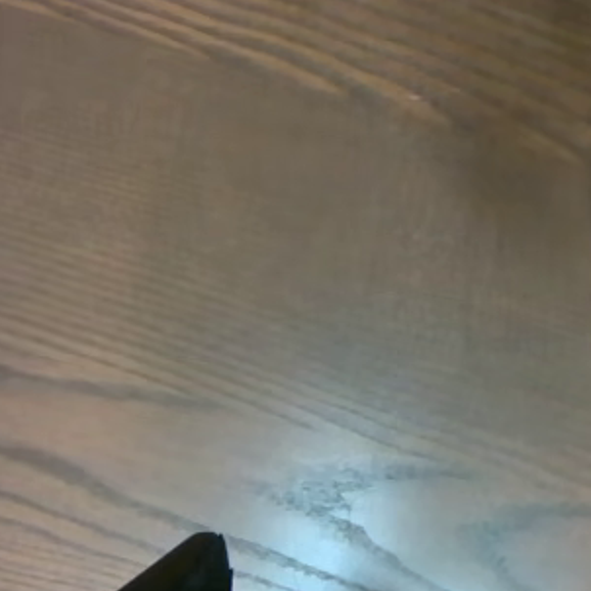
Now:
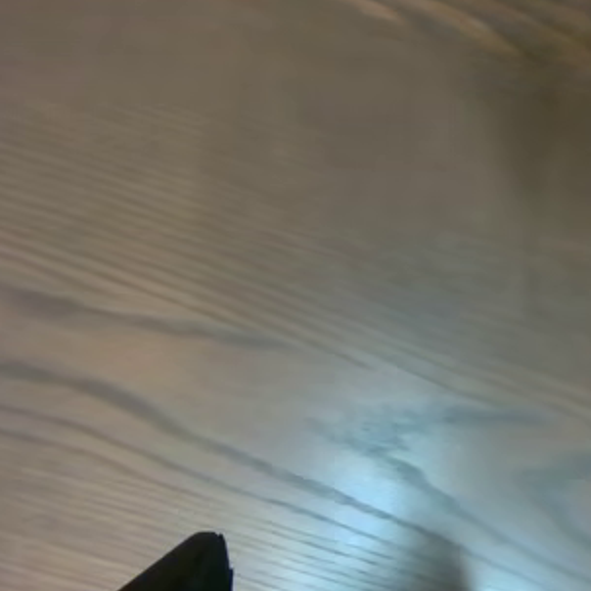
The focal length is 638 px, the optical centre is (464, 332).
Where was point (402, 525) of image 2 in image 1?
[345, 585]
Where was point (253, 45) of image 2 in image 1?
[194, 114]
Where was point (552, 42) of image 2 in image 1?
[484, 113]
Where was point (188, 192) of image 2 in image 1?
[127, 256]
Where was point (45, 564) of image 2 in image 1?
out of view
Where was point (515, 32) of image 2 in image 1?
[448, 104]
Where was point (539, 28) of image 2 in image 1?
[471, 101]
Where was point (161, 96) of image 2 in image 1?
[100, 163]
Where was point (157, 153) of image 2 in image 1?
[96, 218]
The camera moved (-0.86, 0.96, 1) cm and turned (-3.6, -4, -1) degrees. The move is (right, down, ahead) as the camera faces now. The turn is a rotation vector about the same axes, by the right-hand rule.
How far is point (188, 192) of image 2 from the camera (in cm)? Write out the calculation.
Same point in image 1: (127, 256)
Lens distortion: small
Without the rotation = (127, 256) rotated by (3.6, 4, 1) degrees = (181, 213)
Disparity in y = 213 - 192 = 21 px
Pixels from centre = 213 - 332 = -119 px
Depth = (focal length × move down - pixels from centre × move ahead) / disparity = (638 × 0.96 - (-119) × 1) / 21 = (612.48 - (-119)) / 21 = 731.48 / 21 = 34.8 cm
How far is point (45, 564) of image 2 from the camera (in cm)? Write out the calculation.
Same point in image 1: out of view, so can't triangulate
Estimated depth ≈ 35.8 cm
